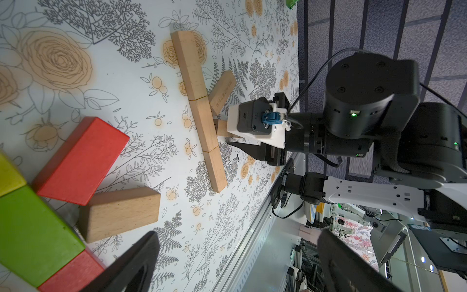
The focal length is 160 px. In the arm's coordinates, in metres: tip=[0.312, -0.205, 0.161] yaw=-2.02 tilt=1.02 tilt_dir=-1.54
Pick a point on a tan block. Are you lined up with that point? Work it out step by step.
Tan block: pixel (119, 211)
Spot straight below the gripper: (139, 195)
Offset right in the image ~ -0.018 m
Offset up in the image ~ -0.008 m
Image right, in the arm's axes = (cos(yaw), sin(yaw)) = (cos(-2.02), sin(-2.02)) = (-0.434, -0.901)
Image up, in the arm's axes = (-sin(yaw), cos(yaw)) = (0.901, -0.434)
Move = offset right * image right + offset up * image up = -0.018 * (-0.434, -0.901) + (-0.008) * (0.901, -0.434) = (0.001, 0.020) m
Goal = tip + move = (0.312, -0.205) + (0.001, 0.020) = (0.313, -0.185) m
Distance to move = sqrt(0.001**2 + 0.020**2) = 0.02002 m
Lined up (within 0.02 m)? 0.02002 >= 0.02, so no
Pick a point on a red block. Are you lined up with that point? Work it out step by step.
Red block: pixel (68, 179)
Spot straight below the gripper: (139, 195)
Offset right in the image ~ -0.049 m
Offset up in the image ~ 0.025 m
Image right, in the arm's axes = (cos(yaw), sin(yaw)) = (cos(-2.02), sin(-2.02)) = (-0.434, -0.901)
Image up, in the arm's axes = (-sin(yaw), cos(yaw)) = (0.901, -0.434)
Move = offset right * image right + offset up * image up = -0.049 * (-0.434, -0.901) + 0.025 * (0.901, -0.434) = (0.044, 0.033) m
Goal = tip + move = (0.312, -0.205) + (0.044, 0.033) = (0.356, -0.172) m
Distance to move = sqrt(0.044**2 + 0.033**2) = 0.055 m
Lined up (within 0.02 m)? 0.055 >= 0.02, so no
